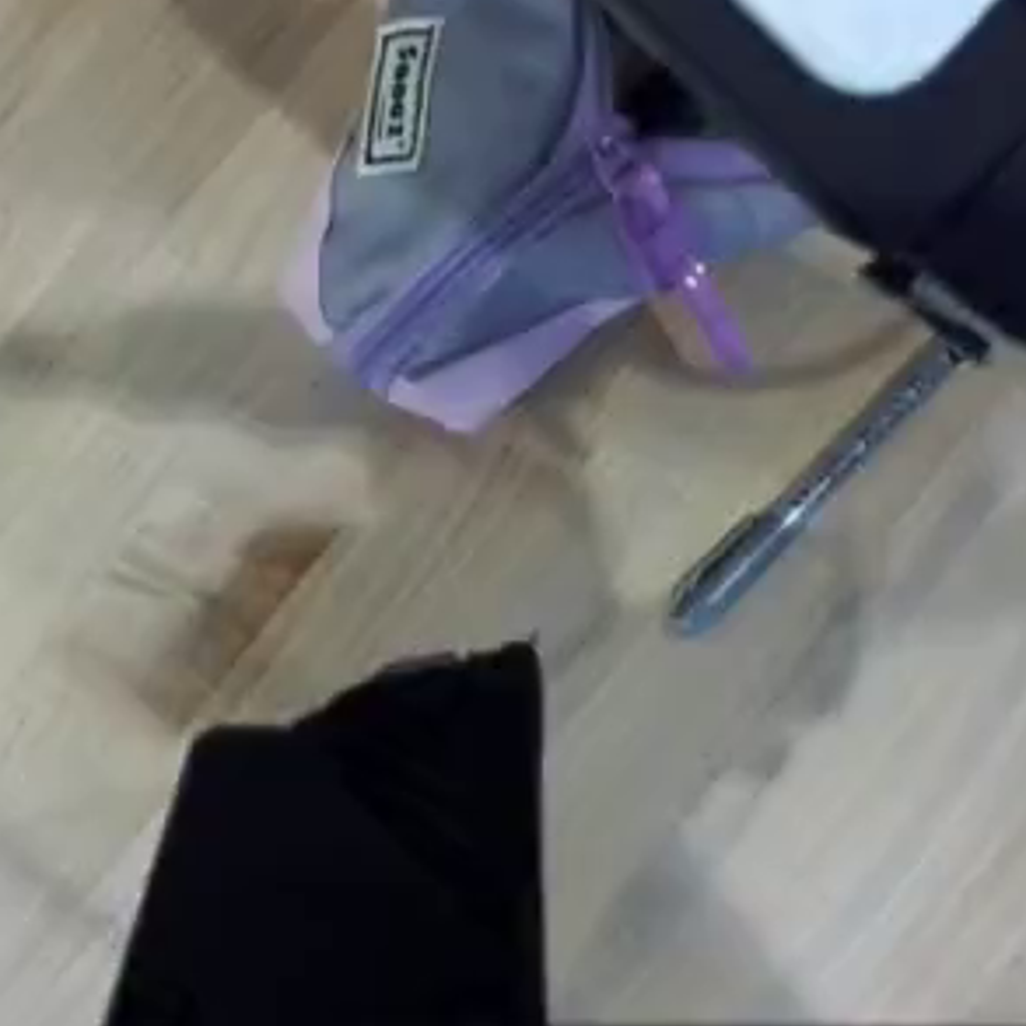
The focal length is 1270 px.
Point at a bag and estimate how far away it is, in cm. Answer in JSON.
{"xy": [513, 215], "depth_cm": 29.0}
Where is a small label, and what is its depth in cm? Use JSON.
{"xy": [397, 110], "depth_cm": 32.2}
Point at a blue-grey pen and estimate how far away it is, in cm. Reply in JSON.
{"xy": [733, 569], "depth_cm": 39.1}
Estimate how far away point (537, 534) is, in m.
0.388
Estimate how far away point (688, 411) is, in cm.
39.4
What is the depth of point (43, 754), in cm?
36.8
